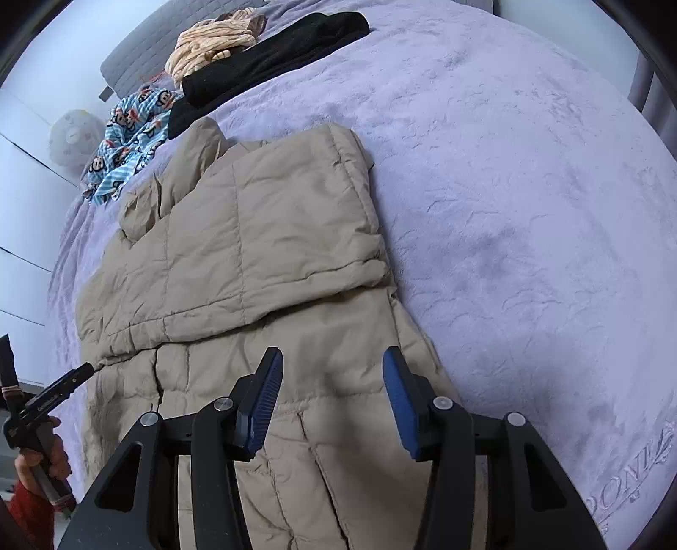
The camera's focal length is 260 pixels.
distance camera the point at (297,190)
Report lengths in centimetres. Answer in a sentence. The depth is 18.7 centimeters.
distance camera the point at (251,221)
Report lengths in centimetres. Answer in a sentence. The depth is 19.0 centimeters.
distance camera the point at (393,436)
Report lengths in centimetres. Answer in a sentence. The depth is 12.5 centimeters.
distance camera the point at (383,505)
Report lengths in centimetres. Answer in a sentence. The depth is 10.8 centimeters.
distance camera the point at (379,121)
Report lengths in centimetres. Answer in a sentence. The depth is 23.0 centimeters.
